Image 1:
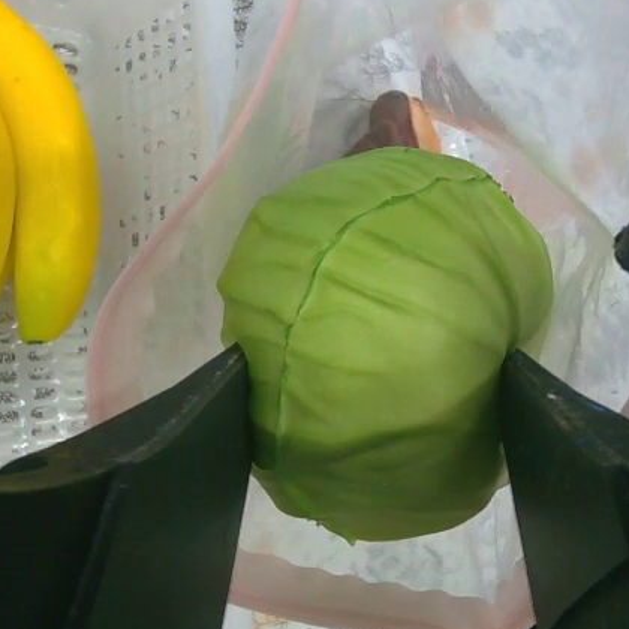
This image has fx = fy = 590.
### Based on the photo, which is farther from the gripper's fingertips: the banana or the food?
The banana.

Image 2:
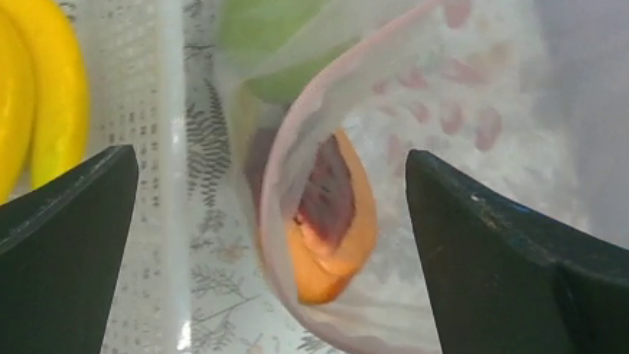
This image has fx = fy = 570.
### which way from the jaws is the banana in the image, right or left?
Left.

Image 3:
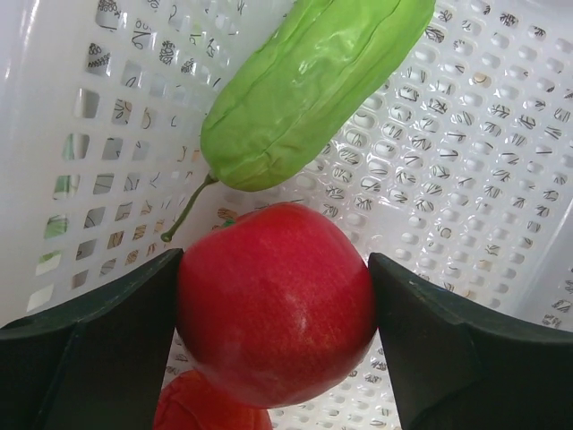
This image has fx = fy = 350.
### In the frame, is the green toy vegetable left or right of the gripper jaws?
Right.

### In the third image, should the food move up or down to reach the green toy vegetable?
Up.

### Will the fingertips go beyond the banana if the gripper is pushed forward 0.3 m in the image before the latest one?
Yes.

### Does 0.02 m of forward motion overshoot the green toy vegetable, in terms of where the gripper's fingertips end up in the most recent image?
No.

